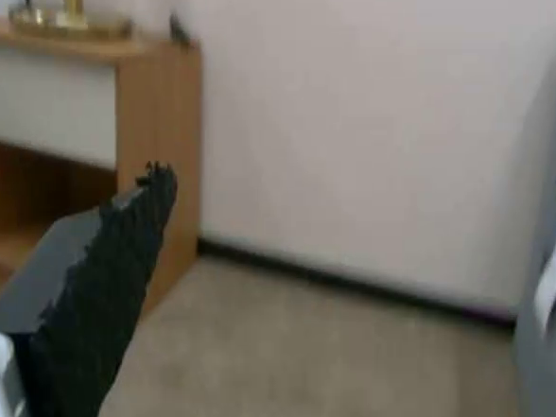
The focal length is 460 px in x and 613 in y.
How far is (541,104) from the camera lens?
0.926 m

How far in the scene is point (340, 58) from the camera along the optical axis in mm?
1048

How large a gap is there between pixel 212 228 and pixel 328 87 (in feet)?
1.391

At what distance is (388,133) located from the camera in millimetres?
1048

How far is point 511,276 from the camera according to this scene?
1.024 metres

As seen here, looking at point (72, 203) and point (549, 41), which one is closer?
point (549, 41)

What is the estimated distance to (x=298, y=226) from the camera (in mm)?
1169

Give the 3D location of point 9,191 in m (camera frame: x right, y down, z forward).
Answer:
(-0.613, -0.031, 1.127)

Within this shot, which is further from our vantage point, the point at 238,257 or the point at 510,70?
the point at 238,257

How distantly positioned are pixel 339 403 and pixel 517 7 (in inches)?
27.82

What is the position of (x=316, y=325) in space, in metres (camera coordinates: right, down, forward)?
(0.091, 0.201, 1.057)

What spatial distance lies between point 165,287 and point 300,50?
20.60 inches

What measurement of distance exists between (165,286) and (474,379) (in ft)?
2.325

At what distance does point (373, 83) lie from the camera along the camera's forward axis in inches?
40.77

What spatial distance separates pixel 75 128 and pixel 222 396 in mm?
467

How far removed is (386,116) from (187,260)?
1.851ft

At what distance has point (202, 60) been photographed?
1162mm

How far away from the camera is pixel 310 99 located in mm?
1093

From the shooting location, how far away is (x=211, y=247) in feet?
4.147

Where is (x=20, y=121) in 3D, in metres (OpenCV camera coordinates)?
(-0.492, -0.127, 0.936)
